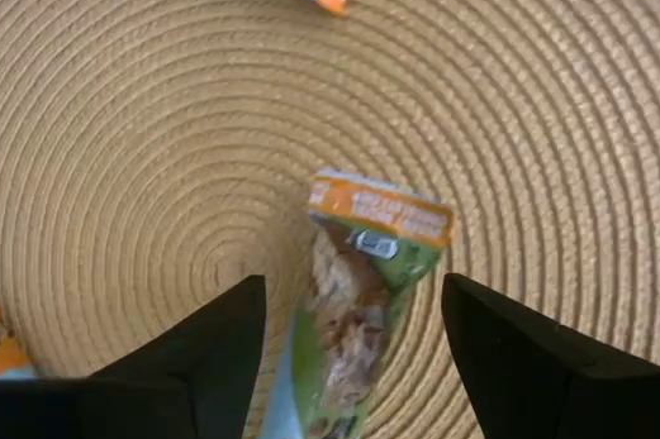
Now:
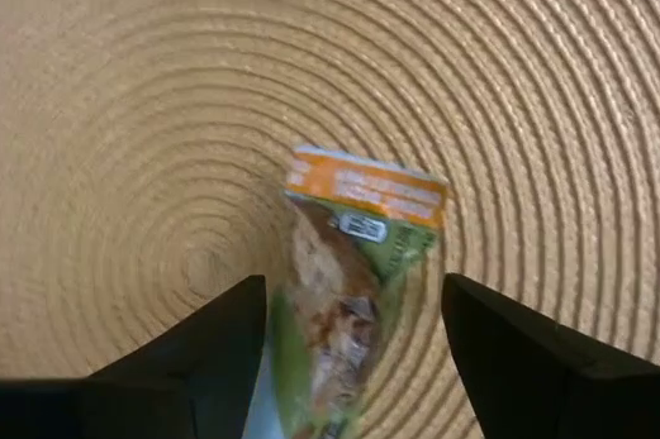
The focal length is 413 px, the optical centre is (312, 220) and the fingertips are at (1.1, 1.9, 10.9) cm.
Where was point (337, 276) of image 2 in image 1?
[352, 288]
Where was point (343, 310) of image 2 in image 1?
[356, 318]
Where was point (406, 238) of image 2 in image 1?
[415, 255]
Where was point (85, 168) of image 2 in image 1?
[132, 182]
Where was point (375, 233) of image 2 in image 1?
[387, 250]
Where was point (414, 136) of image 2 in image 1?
[427, 161]
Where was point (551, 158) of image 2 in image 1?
[553, 185]
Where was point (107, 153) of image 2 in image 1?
[151, 169]
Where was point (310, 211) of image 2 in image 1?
[329, 229]
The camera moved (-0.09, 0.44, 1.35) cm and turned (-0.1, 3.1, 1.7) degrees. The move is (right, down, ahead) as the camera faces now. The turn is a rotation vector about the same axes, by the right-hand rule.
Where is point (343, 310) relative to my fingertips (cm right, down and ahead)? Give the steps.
Same point in image 1: (356, 318)
Lens distortion: small
Without the rotation = (356, 318) rotated by (0.1, -3.1, -1.7) degrees = (336, 316)
Parallax in x = 336 - 343 = -7 px, too small to triangulate
Estimated depth ≈ 10.7 cm
Right of the camera = (x - centre x) * depth / focal length = (343 - 312) * 10.7 / 413 = 0.8 cm
Down from the camera = (y - centre y) * depth / focal length = (310 - 220) * 10.7 / 413 = 2.3 cm
Offset = (right, down, depth) - fingertips = (0.8, 2.3, 10.7) - (1.1, 1.9, 10.9) = (-0.3, 0.4, -0.2) cm
Between the fingers? yes
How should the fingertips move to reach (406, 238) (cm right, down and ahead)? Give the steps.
Same point in image 1: (415, 255)
Lens distortion: small
Without the rotation = (415, 255) rotated by (0.1, -3.1, -1.7) degrees = (393, 251)
Parallax in x = 393 - 406 = -13 px
Pixels from centre = 393 - 312 = 81 px
Depth = (focal length * move right - pixels from centre * move ahead) / parallax = (413 * (-0.09) - 81 * 1.35) / (-13) = (-37.17 - 109.35) / (-13) = -146.52 / (-13) = 11.3 cm
Right of the camera = (x - centre x) * depth / focal length = (406 - 312) * 11.3 / 413 = 2.6 cm
Down from the camera = (y - centre y) * depth / focal length = (238 - 220) * 11.3 / 413 = 0.5 cm
Offset = (right, down, depth) - fingertips = (2.6, 0.5, 11.3) - (1.1, 1.9, 10.9) = (1.5, -1.4, 0.4) cm
Between the fingers? maybe
